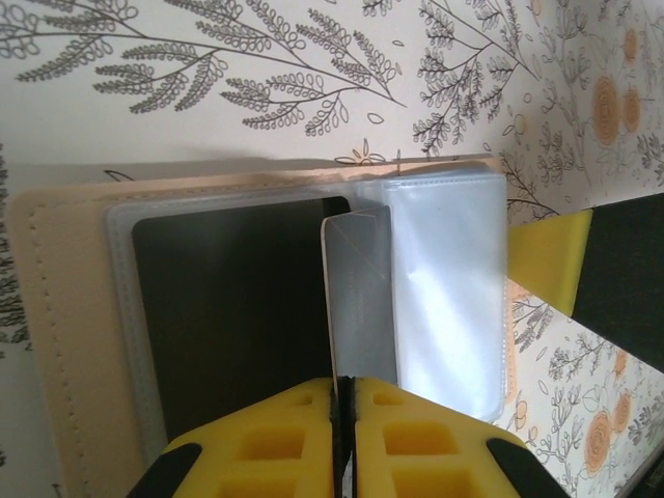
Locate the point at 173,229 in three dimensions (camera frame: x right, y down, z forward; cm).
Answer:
(-3.6, -0.4, 8.9)

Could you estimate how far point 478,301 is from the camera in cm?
14.9

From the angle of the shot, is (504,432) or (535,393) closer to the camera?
(504,432)

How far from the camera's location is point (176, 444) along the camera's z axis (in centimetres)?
6.3

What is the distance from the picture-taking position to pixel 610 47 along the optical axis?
0.231 meters

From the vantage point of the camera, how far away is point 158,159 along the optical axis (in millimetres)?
89

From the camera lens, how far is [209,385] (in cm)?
9.6

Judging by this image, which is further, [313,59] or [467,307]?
[467,307]

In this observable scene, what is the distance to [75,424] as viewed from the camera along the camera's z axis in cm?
8.2

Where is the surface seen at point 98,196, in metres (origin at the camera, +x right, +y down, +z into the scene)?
(-0.049, -0.011, 0.083)

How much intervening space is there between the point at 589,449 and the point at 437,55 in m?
0.248

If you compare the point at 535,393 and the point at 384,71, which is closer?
the point at 384,71

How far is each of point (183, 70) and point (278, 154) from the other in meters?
0.030

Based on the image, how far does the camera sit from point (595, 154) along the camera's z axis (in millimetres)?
227

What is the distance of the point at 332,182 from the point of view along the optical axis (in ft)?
0.384

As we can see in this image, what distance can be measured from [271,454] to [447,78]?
135mm

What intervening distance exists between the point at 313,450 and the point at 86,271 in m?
0.058

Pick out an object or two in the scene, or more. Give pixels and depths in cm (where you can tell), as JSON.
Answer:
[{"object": "open tan wallet", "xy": [62, 342], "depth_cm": 8.0}, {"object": "thin grey card", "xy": [360, 301], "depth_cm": 11.1}, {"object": "clear sleeve", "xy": [451, 291]}]
